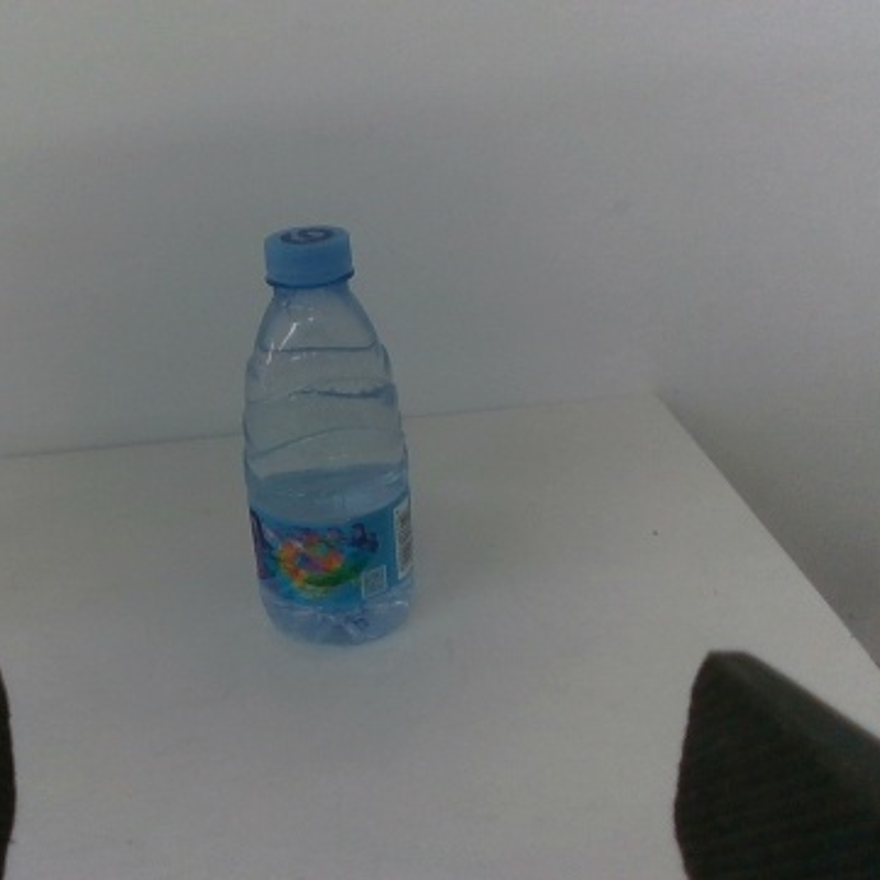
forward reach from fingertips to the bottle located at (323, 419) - 11.2 inches.
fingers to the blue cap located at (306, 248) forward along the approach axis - 11.4 inches.
